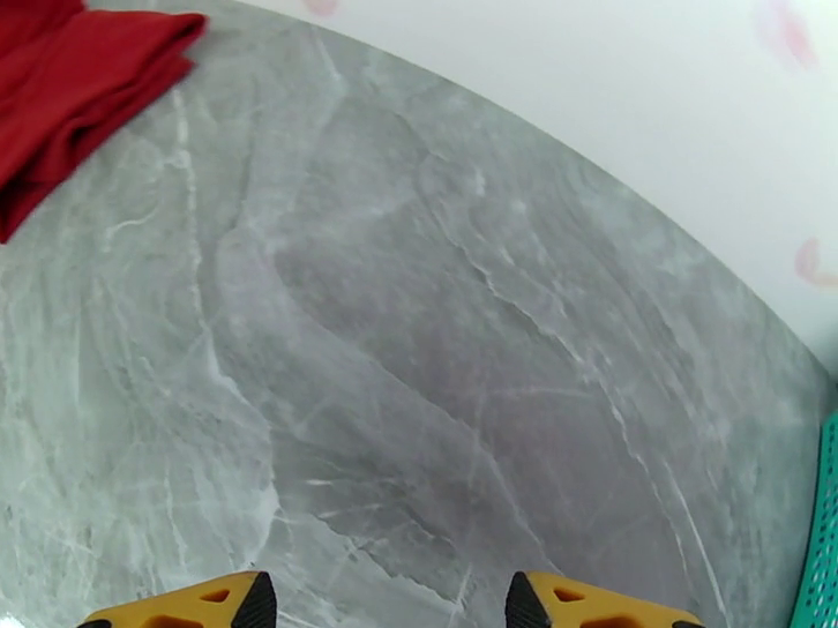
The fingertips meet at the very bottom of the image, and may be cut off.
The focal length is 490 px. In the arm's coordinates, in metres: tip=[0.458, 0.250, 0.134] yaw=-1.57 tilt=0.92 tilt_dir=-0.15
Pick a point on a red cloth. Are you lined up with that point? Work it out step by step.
Red cloth: pixel (24, 83)
Going straight down, the gripper lands at: (341, 576)
Error right in the picture ~ -0.283 m
Error up in the picture ~ 0.308 m
Picture right, in the arm's axes = (cos(yaw), sin(yaw)) = (cos(-1.57), sin(-1.57)) = (0.001, -1.000)
Picture up, in the arm's axes = (-sin(yaw), cos(yaw)) = (1.000, 0.001)
Move = error right * picture right + error up * picture up = -0.283 * (0.001, -1.000) + 0.308 * (1.000, 0.001) = (0.308, 0.283) m
Target = tip + move = (0.458, 0.250) + (0.308, 0.283) = (0.766, 0.533) m
Distance to move = sqrt(0.308**2 + 0.283**2) = 0.418 m
Lined up (within 0.02 m)? 0.418 >= 0.02, so no
